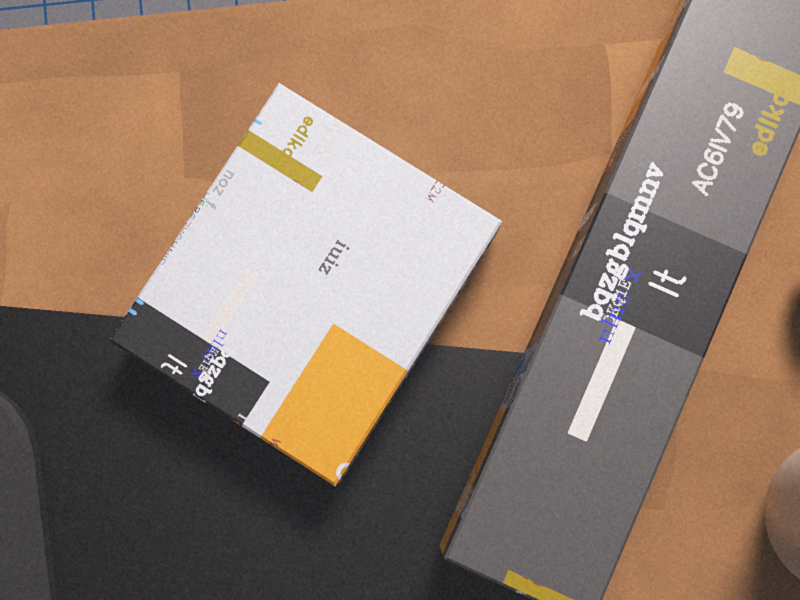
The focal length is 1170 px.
Give the depth of the spot at (677, 100) relative to the camera. Give it in mm. Maybe 320 mm.
What is the distance between the camera and the box located at (307, 284)? Give it in mm. Roughly 326 mm from the viewpoint.
Guess how far the spot at (535, 519) is from the lens. Give it in mm. The camera is 308 mm from the spot at (535, 519).
Q: distance between the box located at (307, 284) and the spot at (116, 435)? Give it in mm. About 78 mm, straight-line.
Not the pixel distance, the real one: how far is the spot at (27, 368) from the spot at (535, 519)? Give it in mm. Around 159 mm.
